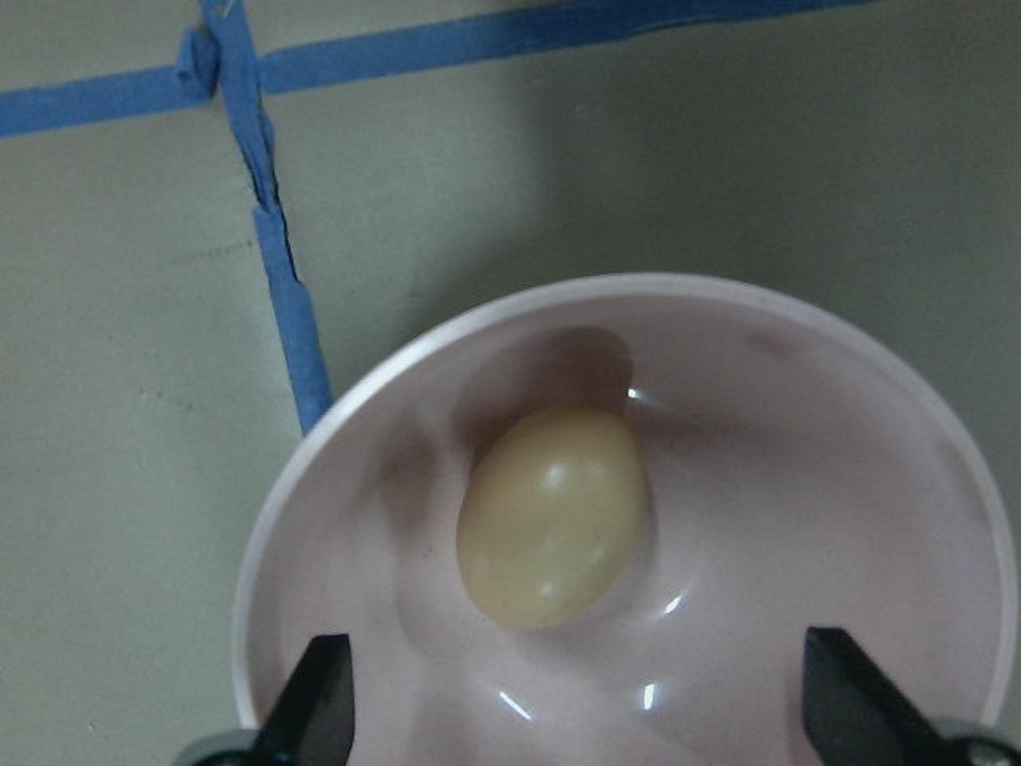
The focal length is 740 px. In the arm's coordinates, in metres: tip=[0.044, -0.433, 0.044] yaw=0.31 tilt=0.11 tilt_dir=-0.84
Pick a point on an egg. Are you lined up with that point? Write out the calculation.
Egg: pixel (554, 506)
Spot straight below the gripper: (566, 623)
Gap right in the picture ≈ -0.002 m
Gap up in the picture ≈ 0.029 m
Picture right, in the arm's axes = (cos(yaw), sin(yaw)) = (cos(0.31), sin(0.31)) = (0.952, 0.305)
Picture up, in the arm's axes = (-sin(yaw), cos(yaw)) = (-0.305, 0.952)
Move = gap right · picture right + gap up · picture up = -0.002 · (0.952, 0.305) + 0.029 · (-0.305, 0.952) = (-0.011, 0.027) m
Target = tip + move = (0.044, -0.433) + (-0.011, 0.027) = (0.033, -0.406) m
Length of the move = √((-0.011)² + 0.027²) = 0.029 m
Lined up (within 0.02 m)? 0.029 ≥ 0.02, so no
